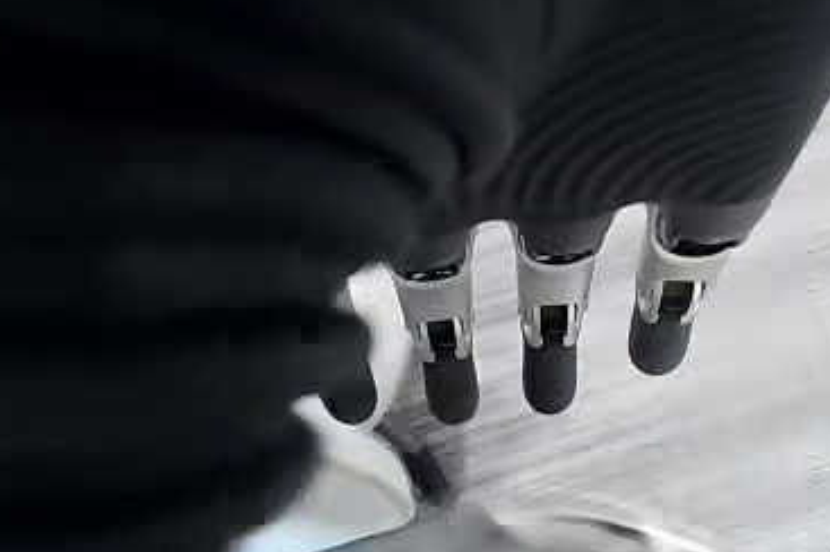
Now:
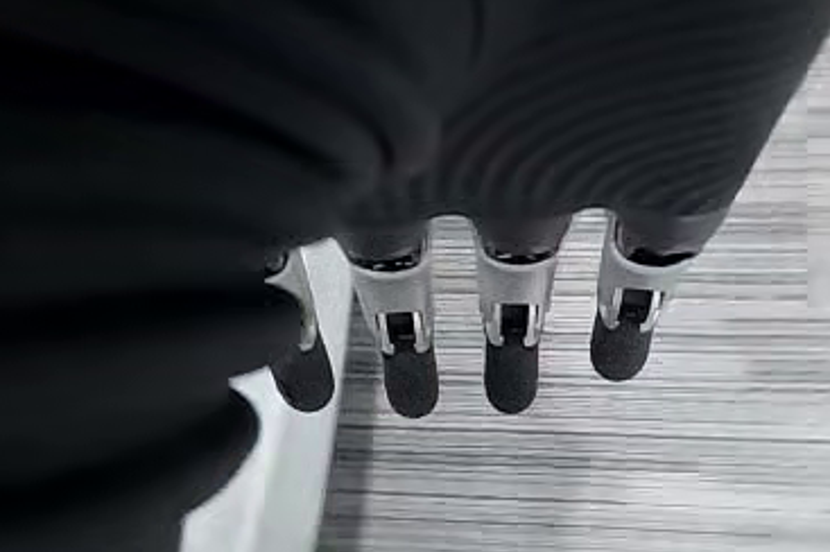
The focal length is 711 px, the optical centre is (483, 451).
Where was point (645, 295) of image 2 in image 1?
on the gripper
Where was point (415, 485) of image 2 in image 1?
hidden
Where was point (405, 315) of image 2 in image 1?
on the gripper
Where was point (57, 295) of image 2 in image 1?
on the gripper
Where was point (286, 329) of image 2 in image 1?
on the gripper
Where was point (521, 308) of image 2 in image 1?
on the gripper
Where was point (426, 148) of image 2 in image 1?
on the gripper
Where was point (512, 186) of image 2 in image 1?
on the gripper
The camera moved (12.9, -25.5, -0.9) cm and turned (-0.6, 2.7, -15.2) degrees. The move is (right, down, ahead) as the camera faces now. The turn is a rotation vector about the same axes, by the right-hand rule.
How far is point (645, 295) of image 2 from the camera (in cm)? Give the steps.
Same point in image 1: it moves with the camera, so can't triangulate
Estimated depth ~ 13.7 cm
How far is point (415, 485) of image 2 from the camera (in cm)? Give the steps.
Same point in image 1: hidden, so can't triangulate
Estimated depth ~ 65.2 cm
